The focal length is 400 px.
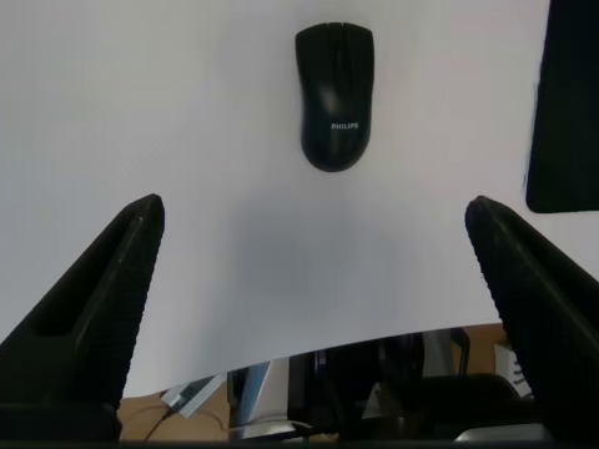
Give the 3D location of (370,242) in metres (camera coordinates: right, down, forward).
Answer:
(0.062, 0.016, 0.359)

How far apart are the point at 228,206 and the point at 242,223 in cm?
1.9

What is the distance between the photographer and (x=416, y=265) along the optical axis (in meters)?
0.372

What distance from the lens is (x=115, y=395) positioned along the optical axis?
0.277ft

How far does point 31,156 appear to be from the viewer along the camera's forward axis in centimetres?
29.4

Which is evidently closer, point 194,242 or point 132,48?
point 132,48

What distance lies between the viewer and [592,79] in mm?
363

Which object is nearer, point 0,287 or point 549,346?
point 549,346

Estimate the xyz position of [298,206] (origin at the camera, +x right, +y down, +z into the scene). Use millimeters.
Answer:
(-1, -15, 340)

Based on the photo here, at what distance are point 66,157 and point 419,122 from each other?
285mm

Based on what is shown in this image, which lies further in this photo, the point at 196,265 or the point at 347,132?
the point at 196,265

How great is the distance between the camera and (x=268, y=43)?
30.8cm

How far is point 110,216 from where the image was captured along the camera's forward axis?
0.314 metres

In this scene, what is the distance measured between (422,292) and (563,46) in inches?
9.63

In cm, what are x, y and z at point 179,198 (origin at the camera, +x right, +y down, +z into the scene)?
(-9.7, -2.1, 32.1)

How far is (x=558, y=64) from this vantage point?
35.4cm

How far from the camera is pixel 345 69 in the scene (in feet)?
0.951

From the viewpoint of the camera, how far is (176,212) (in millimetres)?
323

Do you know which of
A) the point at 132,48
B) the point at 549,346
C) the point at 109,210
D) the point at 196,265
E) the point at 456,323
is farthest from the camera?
the point at 456,323

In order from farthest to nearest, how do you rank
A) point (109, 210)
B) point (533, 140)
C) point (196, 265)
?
point (533, 140) > point (196, 265) > point (109, 210)

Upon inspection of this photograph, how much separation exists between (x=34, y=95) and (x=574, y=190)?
468 mm

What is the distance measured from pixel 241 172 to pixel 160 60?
0.103 meters

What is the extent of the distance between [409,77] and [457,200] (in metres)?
0.115
